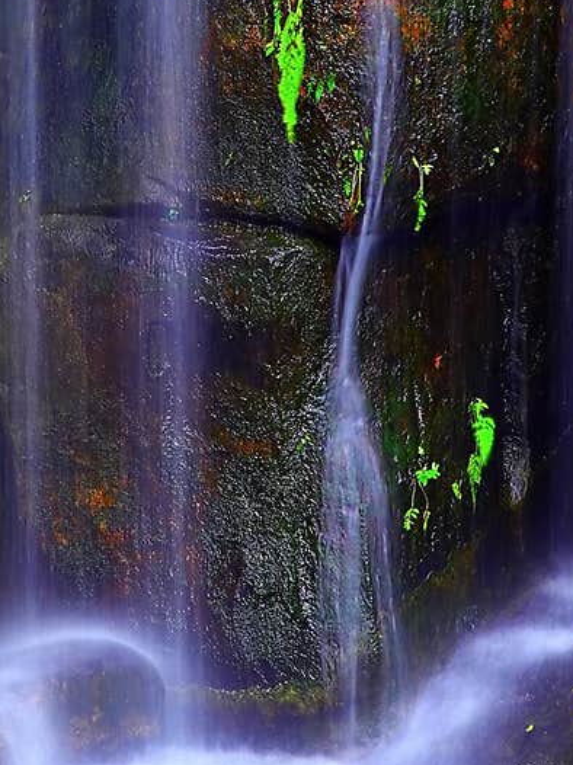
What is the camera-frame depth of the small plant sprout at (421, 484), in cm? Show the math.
Edge pixels: (424, 448), (405, 533)
True size parallel to the image plane ≈ 30.0 cm
Size in pixels = √((424 - 405)² + (533 - 448)²) = 87 px
Focal length ≈ 1830 px
Depth = focal length × true size / size in pixels = 1830 × 30.0 / 87 = 631.0 cm
